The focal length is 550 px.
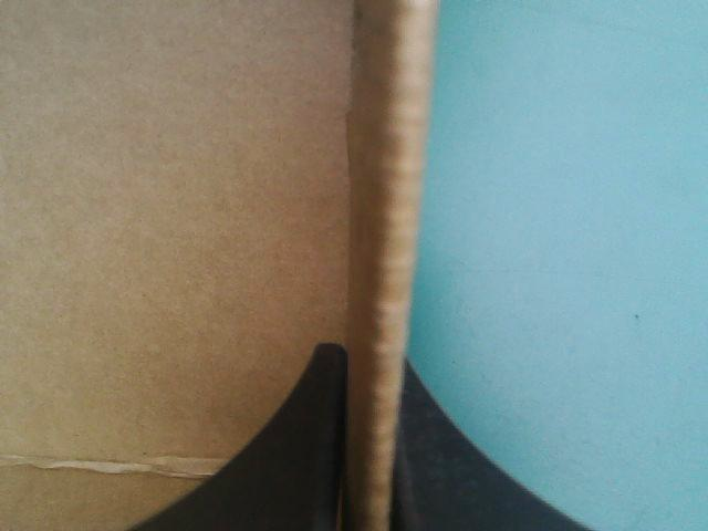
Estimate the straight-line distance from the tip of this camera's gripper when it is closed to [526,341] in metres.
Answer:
0.18

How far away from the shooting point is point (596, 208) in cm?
29.5

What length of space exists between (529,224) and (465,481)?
0.24 metres

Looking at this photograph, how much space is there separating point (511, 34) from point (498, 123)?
6.0 cm

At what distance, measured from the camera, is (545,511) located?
6.4 cm

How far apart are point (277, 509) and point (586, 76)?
1.045 ft

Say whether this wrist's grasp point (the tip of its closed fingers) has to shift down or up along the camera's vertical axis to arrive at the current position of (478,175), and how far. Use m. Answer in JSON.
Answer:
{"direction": "up", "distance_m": 0.069}

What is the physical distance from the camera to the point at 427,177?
0.31 m

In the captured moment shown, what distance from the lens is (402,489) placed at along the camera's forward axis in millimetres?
70

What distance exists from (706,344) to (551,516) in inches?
10.05

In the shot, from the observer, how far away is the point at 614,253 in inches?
11.29

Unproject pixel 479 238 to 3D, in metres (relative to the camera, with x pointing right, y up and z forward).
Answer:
(0.069, 0.001, 0.299)

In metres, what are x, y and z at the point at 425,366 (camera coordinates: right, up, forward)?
(0.038, -0.066, 0.283)

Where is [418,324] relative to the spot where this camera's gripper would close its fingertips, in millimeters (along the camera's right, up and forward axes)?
(34, -13, 168)

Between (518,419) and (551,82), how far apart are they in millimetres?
190

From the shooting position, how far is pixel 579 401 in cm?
26.8

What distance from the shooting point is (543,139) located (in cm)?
31.1

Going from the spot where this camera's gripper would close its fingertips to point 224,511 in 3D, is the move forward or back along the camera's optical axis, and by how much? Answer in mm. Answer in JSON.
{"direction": "back", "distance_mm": 61}

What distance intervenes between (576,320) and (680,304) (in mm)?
51

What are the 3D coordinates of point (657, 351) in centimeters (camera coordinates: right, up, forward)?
(14.9, -5.5, 27.0)

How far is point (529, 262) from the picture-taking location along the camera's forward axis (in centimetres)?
29.1

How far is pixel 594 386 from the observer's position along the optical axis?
269mm
